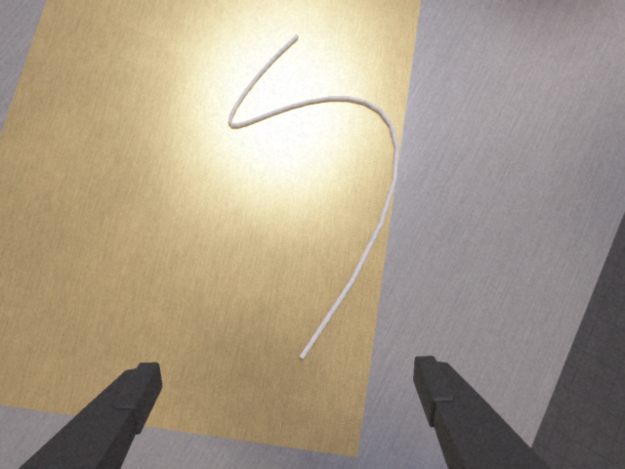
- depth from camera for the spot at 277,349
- Around 13.4 inches
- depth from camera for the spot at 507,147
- Around 15.8 inches
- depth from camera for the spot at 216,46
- Around 14.9 inches
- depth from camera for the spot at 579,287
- Around 15.1 inches
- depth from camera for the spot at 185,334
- Around 13.1 inches
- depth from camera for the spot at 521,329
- Around 14.6 inches
